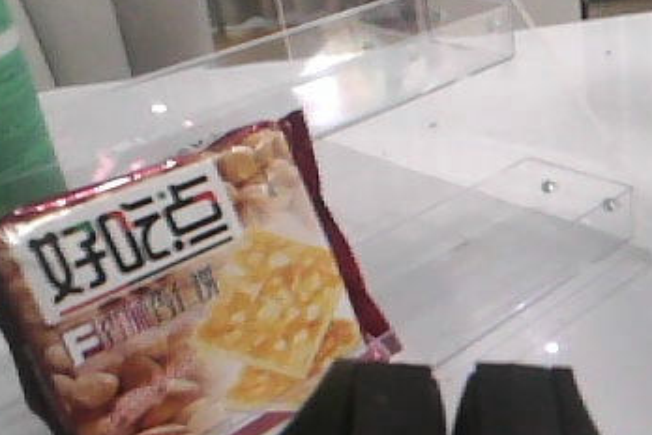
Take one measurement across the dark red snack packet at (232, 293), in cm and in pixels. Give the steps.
Actual span ≈ 13.7 cm
Edges: (24, 391), (346, 240)
Span in the image = √((346 - 24)² + (391 - 240)²) = 356 px
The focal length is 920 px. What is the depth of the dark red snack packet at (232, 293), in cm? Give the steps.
Depth = focal length · actual span / span in the image = 920 · 13.7 / 356 = 35.4 cm
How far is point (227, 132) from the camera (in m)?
0.381
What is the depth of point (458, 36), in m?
0.498
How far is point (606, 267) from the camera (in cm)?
49.4
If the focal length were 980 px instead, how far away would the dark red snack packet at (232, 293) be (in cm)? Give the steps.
Depth = focal length · actual span / span in the image = 980 · 13.7 / 356 = 37.7 cm
